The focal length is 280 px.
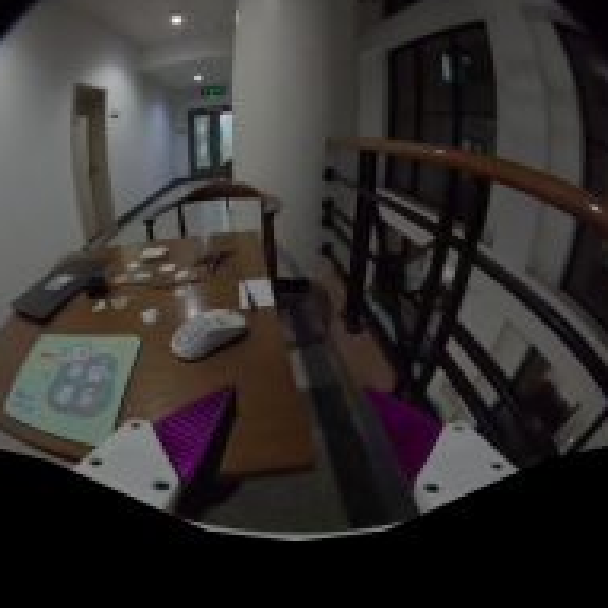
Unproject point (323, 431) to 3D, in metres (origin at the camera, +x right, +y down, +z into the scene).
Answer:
(0.079, 0.516, 1.045)

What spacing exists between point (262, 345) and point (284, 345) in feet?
0.107

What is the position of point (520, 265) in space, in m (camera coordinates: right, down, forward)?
(2.519, -0.397, 2.466)

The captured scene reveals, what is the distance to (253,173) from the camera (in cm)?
157.6

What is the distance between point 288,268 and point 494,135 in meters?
3.659

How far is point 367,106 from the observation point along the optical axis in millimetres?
4691

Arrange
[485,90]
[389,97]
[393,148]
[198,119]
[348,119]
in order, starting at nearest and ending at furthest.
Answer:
[393,148]
[348,119]
[485,90]
[389,97]
[198,119]

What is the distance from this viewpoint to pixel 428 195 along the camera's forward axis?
4.402 m

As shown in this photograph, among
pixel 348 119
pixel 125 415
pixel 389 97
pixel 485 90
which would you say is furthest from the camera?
pixel 389 97

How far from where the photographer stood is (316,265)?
182.9 centimetres

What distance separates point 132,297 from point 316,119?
1.382 m

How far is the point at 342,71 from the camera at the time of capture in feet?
3.881

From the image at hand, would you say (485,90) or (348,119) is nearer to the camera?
(348,119)

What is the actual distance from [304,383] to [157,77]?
5796 millimetres

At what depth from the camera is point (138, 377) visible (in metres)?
0.327

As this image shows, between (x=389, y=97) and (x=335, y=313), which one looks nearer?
(x=335, y=313)

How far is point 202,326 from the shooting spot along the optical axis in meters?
0.377

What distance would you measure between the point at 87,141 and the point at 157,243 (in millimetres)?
3492

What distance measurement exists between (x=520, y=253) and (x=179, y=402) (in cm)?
348.3

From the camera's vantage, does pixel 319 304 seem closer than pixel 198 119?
Yes

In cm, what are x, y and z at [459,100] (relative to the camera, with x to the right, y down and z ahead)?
(255.5, -320.2, 297.3)

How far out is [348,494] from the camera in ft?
2.642

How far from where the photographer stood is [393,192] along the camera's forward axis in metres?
5.045
